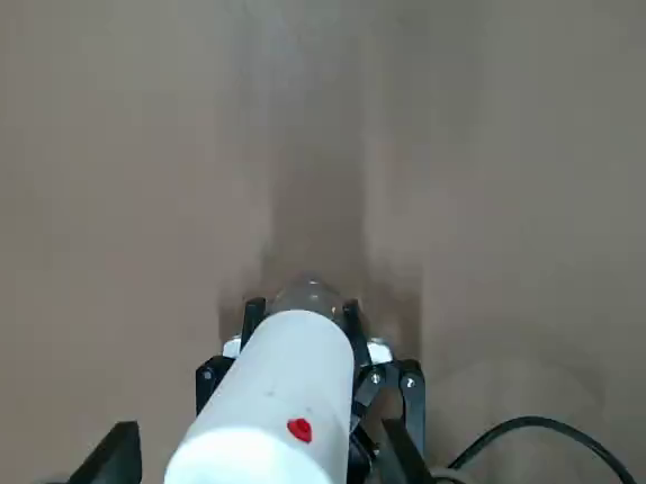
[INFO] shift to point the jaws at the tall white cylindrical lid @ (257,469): left by 0.1 centimetres, down by 0.3 centimetres
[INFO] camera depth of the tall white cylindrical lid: 13.3 centimetres
